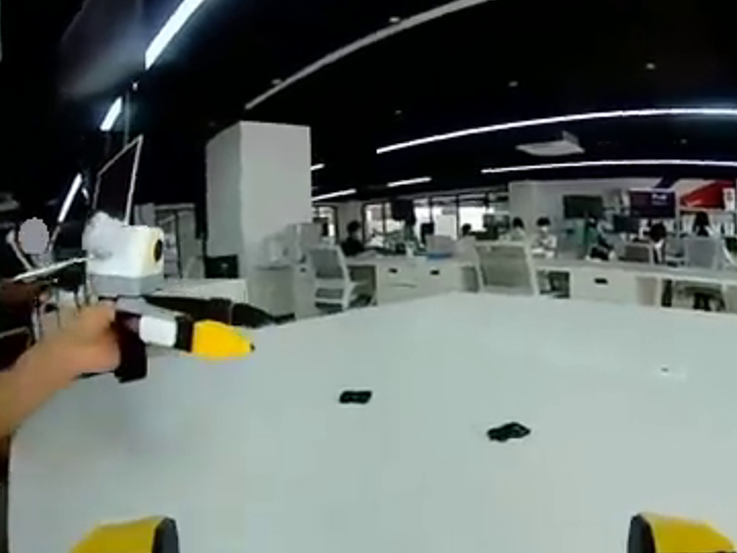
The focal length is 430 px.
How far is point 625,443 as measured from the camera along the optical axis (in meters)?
0.266

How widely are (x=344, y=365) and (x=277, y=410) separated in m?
0.157

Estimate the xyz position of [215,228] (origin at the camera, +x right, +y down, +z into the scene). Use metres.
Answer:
(-1.974, -0.662, 5.359)

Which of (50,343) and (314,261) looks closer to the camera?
(50,343)

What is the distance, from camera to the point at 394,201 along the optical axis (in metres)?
5.395

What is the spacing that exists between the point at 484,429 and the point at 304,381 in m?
0.233

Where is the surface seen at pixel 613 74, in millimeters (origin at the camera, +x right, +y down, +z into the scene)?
(2265, -2052, 3368)

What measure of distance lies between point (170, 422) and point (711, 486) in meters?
0.452

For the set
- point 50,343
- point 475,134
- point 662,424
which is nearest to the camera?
point 662,424

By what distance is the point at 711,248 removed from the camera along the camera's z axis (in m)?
3.252

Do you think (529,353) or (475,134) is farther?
(475,134)

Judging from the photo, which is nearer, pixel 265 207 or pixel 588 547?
pixel 588 547

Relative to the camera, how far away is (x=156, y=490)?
0.247 m

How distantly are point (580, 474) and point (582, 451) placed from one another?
1.31 inches

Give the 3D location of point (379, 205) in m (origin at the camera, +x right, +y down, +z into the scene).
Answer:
(0.134, -0.899, 5.440)

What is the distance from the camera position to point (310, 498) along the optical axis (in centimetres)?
24.0

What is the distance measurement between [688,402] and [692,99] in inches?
185.07

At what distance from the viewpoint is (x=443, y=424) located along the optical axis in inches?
13.33

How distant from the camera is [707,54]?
2449mm

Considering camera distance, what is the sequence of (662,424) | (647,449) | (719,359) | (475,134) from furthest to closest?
(475,134) → (719,359) → (662,424) → (647,449)

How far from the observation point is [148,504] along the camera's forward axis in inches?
9.01

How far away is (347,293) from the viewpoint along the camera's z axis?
3.658 metres

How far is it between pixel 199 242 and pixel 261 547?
5.969 meters
